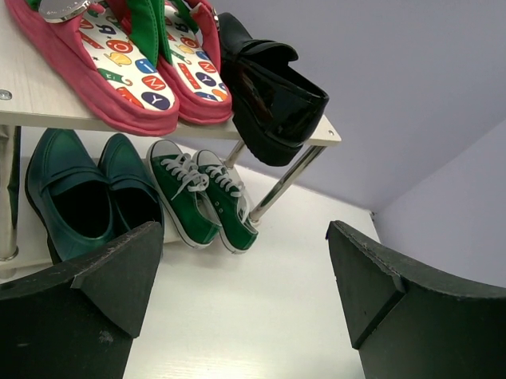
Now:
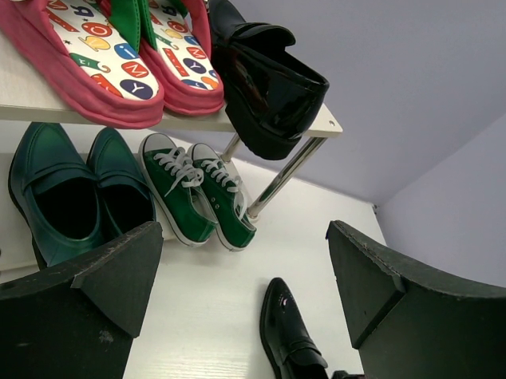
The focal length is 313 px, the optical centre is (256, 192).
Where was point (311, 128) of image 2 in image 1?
[312, 137]
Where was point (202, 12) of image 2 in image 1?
[213, 30]
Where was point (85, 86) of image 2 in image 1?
[111, 98]
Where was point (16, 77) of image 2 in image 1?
[49, 89]
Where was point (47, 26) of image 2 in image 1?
[79, 45]
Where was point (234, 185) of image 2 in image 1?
[237, 190]
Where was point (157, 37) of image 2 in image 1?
[172, 53]
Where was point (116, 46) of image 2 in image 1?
[136, 61]
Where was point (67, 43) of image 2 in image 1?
[95, 59]
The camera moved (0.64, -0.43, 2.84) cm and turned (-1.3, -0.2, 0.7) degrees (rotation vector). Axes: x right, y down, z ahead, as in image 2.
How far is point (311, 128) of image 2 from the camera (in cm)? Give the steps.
Same point in image 1: (312, 137)
Lens distortion: small
Without the rotation = (312, 137) rotated by (1.3, 0.2, -0.7) degrees = (313, 129)
Parallax in x = 313 - 311 = 2 px, too small to triangulate
Depth ~ 47.7 cm
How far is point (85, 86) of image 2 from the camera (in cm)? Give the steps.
Same point in image 1: (111, 98)
Lens distortion: small
Without the rotation = (111, 98) rotated by (1.3, 0.2, -0.7) degrees = (110, 92)
Parallax in x = 110 - 85 = 25 px
Pixels from centre = 110 - 256 = -146 px
Depth = (focal length * move right - pixels from centre * move ahead) / parallax = (313 * 0.64 - (-146) * 2.84) / 25 = (200.32 - (-414.64)) / 25 = 614.96 / 25 = 24.6 cm
